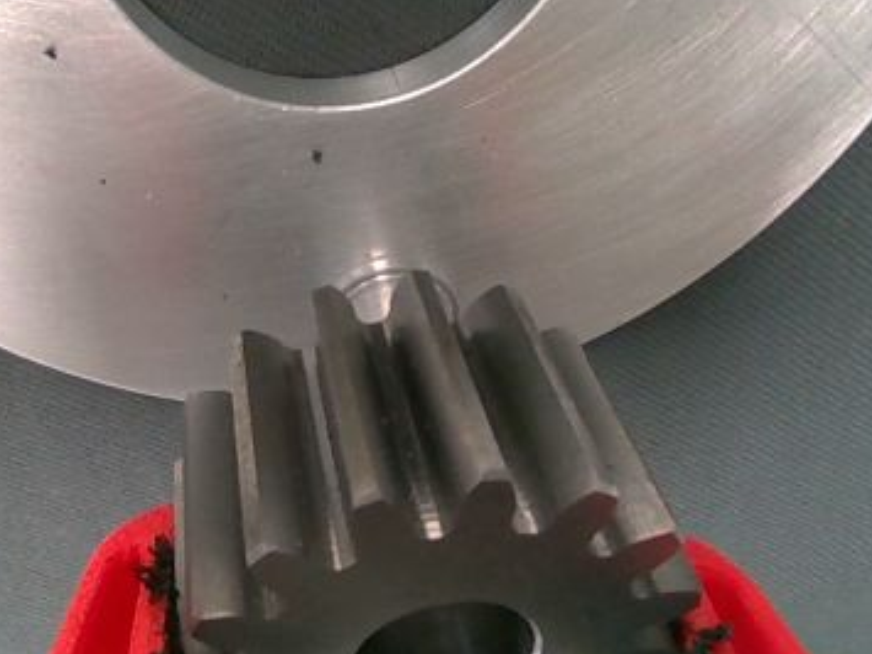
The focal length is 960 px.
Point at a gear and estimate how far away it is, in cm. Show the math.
Pixel: (431, 554)
Endpoints: (184, 600), (640, 462)
Span in the image = √((640 − 184)² + (600 − 462)²) = 476 px
Physical span ≈ 3.6 cm
Depth = focal length × physical span / span in the image = 960 × 3.6 / 476 = 7.3 cm
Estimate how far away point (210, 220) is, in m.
0.106
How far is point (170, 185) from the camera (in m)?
0.103
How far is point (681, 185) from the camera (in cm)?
10.8
